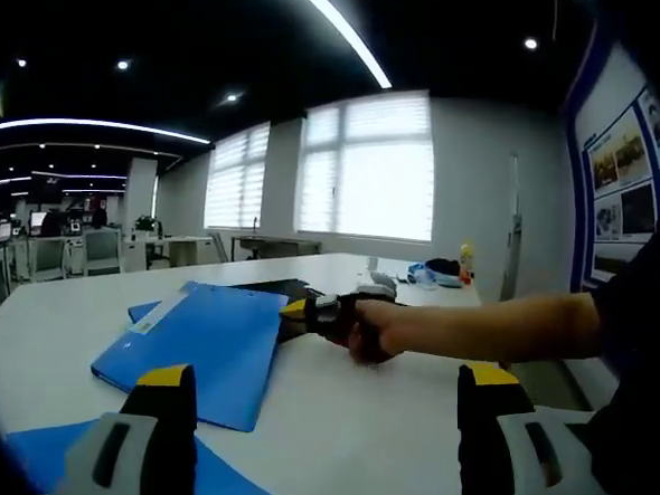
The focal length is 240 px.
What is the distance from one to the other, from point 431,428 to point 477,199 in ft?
7.503

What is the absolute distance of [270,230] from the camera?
3.357 meters

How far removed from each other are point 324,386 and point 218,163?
4.888m

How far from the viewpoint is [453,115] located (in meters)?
1.997

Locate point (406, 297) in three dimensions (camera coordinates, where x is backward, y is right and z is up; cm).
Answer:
(-73.9, 25.3, -16.4)

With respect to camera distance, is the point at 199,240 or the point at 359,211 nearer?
the point at 359,211

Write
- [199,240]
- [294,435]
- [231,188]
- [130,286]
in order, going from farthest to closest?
[231,188] → [199,240] → [130,286] → [294,435]

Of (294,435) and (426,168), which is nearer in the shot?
(294,435)

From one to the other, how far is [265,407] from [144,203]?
6.082 metres

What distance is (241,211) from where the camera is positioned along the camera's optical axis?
3.740 m

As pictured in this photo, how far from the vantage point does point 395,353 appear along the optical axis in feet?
1.003

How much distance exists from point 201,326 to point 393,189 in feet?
7.845

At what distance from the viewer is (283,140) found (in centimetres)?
324.2

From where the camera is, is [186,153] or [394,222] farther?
[186,153]

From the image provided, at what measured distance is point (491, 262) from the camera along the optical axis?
1.854 m

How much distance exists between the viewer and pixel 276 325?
36.6cm

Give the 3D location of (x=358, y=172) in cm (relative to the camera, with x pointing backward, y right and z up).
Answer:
(-264.0, 32.9, 87.2)

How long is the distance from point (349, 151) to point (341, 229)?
96.6cm

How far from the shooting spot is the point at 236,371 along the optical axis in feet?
0.833

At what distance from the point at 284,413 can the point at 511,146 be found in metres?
2.662

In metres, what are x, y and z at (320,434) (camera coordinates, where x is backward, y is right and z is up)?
(-0.179, -0.009, -0.183)

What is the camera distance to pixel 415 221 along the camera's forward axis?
2300 millimetres

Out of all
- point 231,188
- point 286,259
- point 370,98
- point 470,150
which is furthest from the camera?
point 231,188
